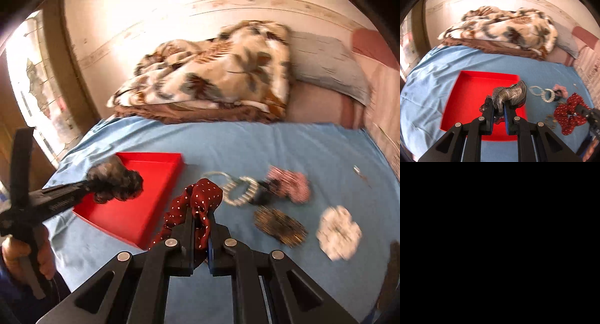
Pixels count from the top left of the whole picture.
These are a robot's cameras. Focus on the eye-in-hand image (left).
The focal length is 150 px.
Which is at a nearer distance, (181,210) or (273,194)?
(181,210)

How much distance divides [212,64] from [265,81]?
7.05 inches

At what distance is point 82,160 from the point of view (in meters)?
0.484

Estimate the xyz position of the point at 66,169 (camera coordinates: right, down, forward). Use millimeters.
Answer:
(-590, -13, 503)

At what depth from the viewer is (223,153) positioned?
38.9 centimetres

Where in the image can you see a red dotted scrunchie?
[200, 197]

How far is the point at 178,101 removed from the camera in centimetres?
50.8

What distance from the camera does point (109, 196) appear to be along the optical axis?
19.7 cm

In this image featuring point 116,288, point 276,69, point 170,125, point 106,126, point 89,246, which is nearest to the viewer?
point 116,288

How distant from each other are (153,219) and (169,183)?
0.084 m

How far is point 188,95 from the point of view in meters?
0.472

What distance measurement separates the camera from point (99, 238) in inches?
10.28

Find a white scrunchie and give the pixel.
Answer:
(339,233)

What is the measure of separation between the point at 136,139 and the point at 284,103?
1.782 ft

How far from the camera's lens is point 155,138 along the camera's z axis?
50.3cm

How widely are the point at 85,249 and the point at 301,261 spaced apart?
41.8 centimetres

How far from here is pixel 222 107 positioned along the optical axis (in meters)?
0.485

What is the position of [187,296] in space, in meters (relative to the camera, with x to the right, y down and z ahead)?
(-0.015, 0.183, 0.169)

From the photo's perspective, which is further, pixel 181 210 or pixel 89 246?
pixel 89 246
